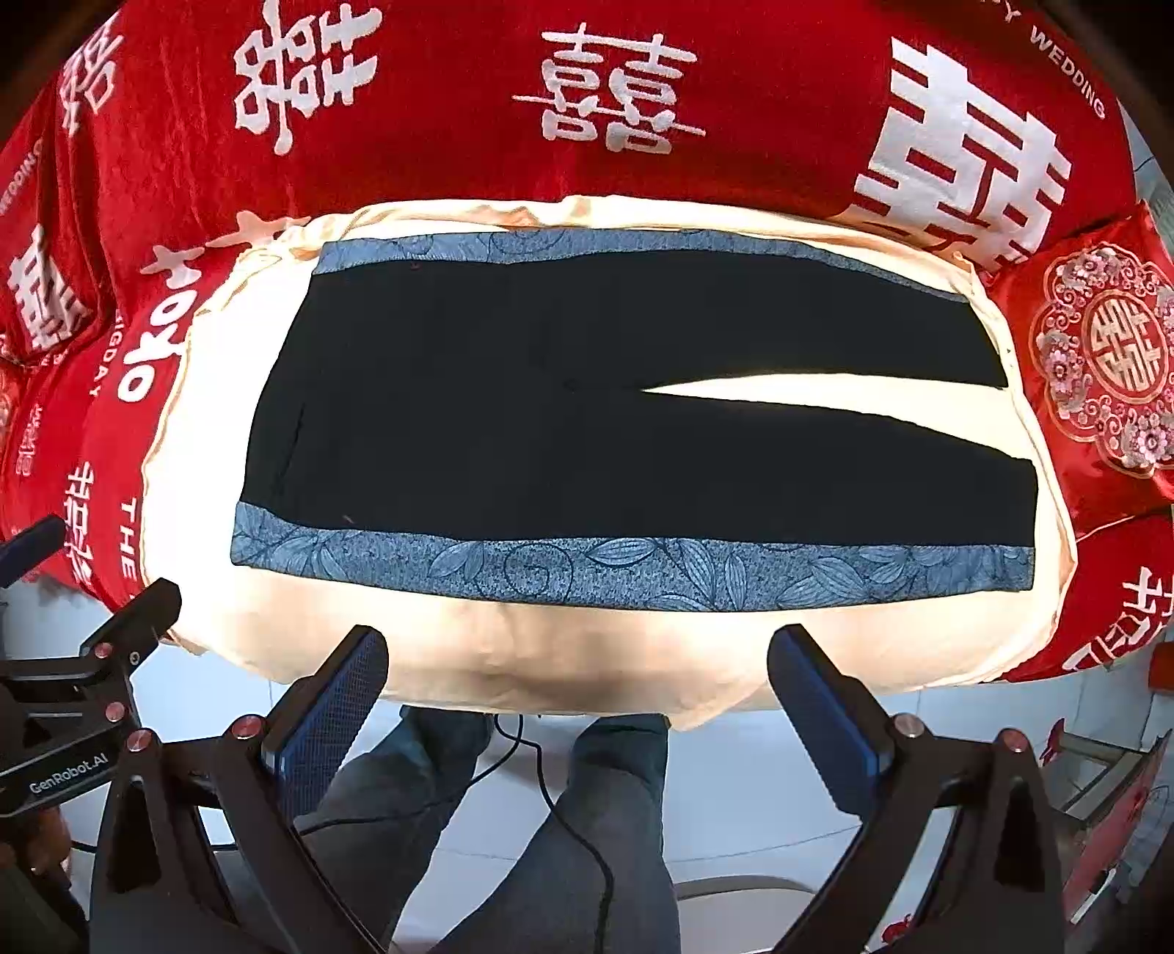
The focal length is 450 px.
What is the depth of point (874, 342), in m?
0.36
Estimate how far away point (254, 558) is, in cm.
32.1
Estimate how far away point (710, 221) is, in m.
0.41
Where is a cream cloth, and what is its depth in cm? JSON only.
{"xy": [458, 654], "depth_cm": 35.4}
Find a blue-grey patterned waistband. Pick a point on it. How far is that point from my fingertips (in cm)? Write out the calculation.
Where the fingertips would meet: pixel (579, 624), depth ~ 12.9 cm
Blue-grey patterned waistband: pixel (585, 571), depth ~ 32.6 cm
Forward = object depth - fingertip depth = 32.6 - 12.9 = 19.7 cm
Right of the fingertips ~ 0.6 cm
Down from the fingertips ~ 1.5 cm
Distance = sqrt(forward**2 + right**2 + down**2) = sqrt(19.7**2 + 0.6**2 + 1.5**2) = 19.8 cm
